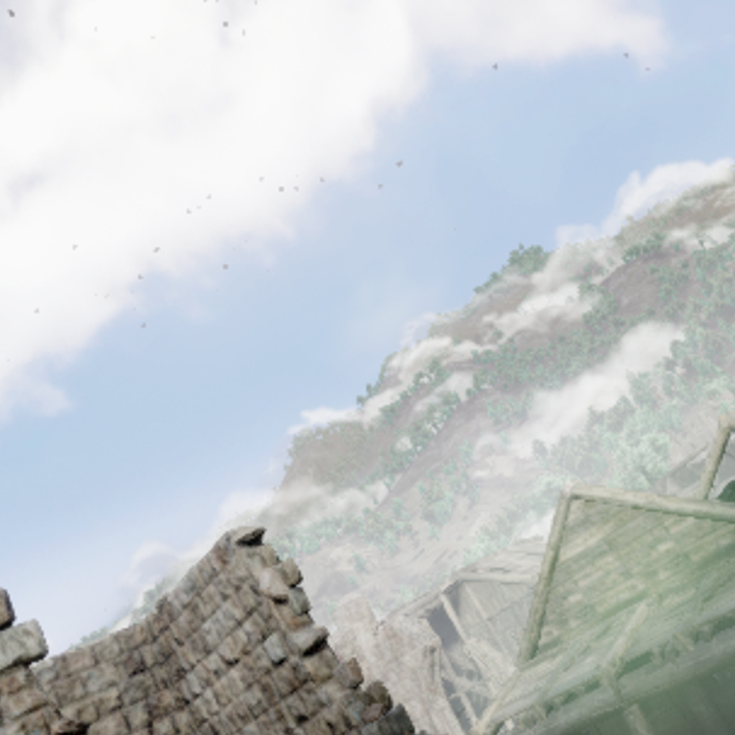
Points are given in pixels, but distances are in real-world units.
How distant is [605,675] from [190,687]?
25.6 ft

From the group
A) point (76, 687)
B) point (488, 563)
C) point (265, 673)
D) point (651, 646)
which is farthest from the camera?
point (488, 563)

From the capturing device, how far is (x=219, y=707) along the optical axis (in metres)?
12.6

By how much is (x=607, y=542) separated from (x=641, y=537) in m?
0.91

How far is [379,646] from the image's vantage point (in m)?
35.5

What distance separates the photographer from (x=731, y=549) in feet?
49.8

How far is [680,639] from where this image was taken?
13.8 m

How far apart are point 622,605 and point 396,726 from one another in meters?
9.37

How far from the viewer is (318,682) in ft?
34.7

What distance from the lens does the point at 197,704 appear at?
13100mm

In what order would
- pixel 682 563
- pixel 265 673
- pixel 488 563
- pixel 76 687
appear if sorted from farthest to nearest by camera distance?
pixel 488 563, pixel 682 563, pixel 76 687, pixel 265 673

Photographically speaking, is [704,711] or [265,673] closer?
[265,673]

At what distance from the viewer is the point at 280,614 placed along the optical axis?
11.1 meters

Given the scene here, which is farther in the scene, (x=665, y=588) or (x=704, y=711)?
(x=665, y=588)

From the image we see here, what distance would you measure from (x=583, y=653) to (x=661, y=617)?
252 centimetres

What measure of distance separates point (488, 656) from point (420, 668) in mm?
3517

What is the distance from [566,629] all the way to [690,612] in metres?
4.91

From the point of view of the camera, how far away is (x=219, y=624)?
1221 centimetres

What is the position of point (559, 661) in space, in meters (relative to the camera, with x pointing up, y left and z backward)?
(-7.11, -4.68, -18.10)

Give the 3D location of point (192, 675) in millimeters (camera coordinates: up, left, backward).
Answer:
(-5124, 2778, -13076)

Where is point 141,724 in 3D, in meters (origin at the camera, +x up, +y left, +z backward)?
(-5.89, 3.59, -13.09)

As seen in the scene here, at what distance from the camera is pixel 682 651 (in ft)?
45.2
